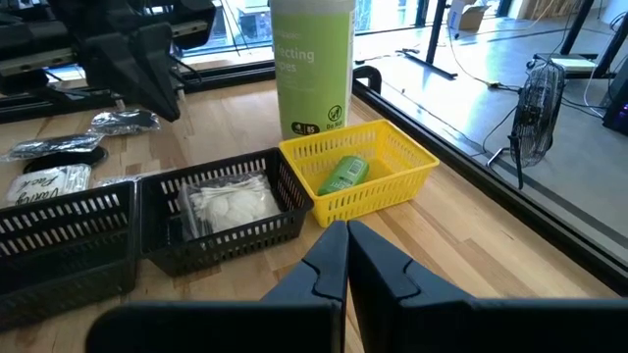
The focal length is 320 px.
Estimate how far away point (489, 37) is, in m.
4.09
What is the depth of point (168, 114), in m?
0.27
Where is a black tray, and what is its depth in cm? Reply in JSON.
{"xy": [180, 256], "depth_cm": 27.1}
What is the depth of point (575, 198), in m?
1.69
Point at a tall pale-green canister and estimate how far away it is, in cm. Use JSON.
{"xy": [312, 23], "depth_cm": 35.9}
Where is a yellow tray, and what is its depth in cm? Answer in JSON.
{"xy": [319, 158], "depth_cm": 40.8}
